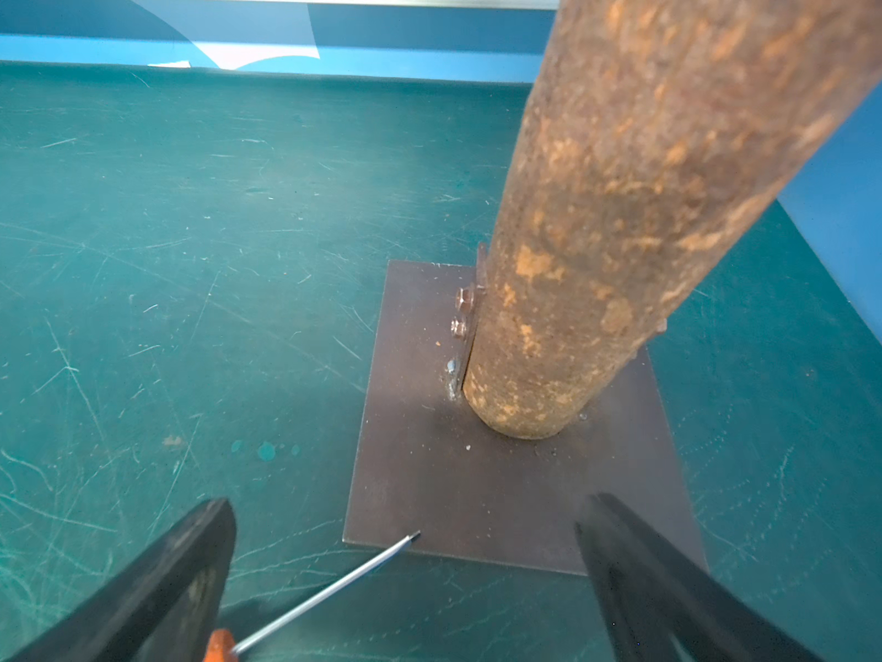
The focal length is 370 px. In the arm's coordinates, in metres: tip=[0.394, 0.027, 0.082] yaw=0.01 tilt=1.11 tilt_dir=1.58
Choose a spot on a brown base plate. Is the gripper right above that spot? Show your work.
Brown base plate: at (489, 492)
Spot straight below the gripper: (410, 559)
Offset right in the picture ≈ 0.035 m
Offset up in the picture ≈ 0.025 m
Picture right, in the arm's axes = (cos(yaw), sin(yaw)) = (cos(0.01), sin(0.01)) = (1.000, 0.010)
Picture up, in the arm's axes = (-sin(yaw), cos(yaw)) = (-0.010, 1.000)
Move = offset right * picture right + offset up * picture up = 0.035 * (1.000, 0.010) + 0.025 * (-0.010, 1.000) = (0.035, 0.025) m
Target = tip + move = (0.394, 0.027) + (0.035, 0.025) = (0.429, 0.052) m
Distance to move = sqrt(0.035^2 + 0.025^2) = 0.043 m
Lined up (within 0.02 m)? 0.043 >= 0.02, so no
